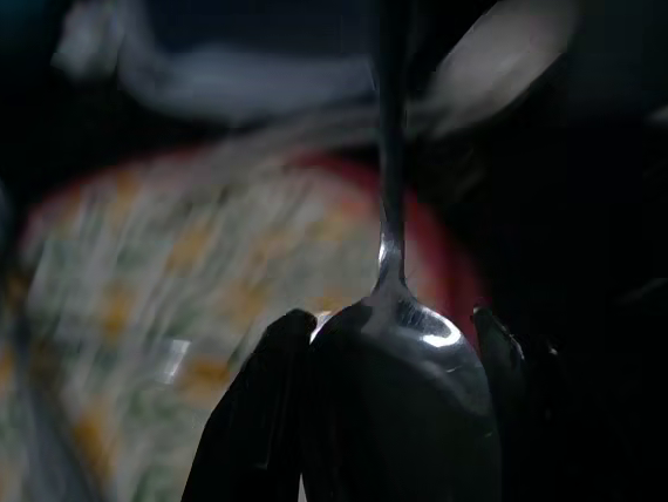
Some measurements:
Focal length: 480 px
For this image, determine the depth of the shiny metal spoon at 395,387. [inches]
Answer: 3.8in, roughly.
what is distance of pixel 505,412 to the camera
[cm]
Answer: The camera is 7.4cm from pixel 505,412.
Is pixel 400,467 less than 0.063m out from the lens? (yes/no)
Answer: no
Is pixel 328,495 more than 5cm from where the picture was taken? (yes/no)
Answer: yes
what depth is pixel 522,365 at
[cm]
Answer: About 7.9cm.
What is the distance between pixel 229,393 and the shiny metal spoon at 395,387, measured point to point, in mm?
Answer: I get 36mm.
